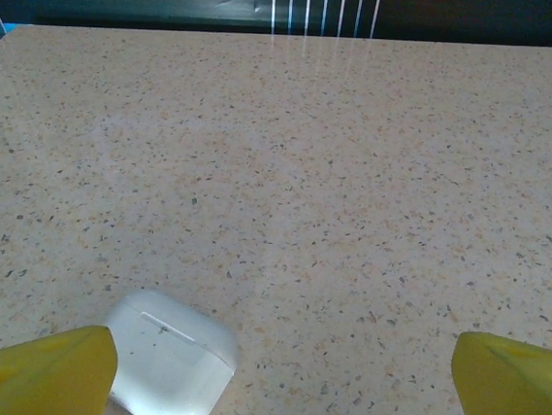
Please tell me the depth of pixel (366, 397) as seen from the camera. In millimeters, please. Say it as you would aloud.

one hundred fifty-six millimetres

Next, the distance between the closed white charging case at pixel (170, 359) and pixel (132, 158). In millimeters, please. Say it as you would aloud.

one hundred fifty-four millimetres

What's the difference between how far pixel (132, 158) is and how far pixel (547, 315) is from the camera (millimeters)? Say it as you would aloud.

seventy millimetres

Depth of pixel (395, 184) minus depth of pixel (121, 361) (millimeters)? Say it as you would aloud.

one hundred three millimetres

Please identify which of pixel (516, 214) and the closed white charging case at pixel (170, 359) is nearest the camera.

the closed white charging case at pixel (170, 359)

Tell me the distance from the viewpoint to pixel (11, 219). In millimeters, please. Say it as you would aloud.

two hundred fifteen millimetres

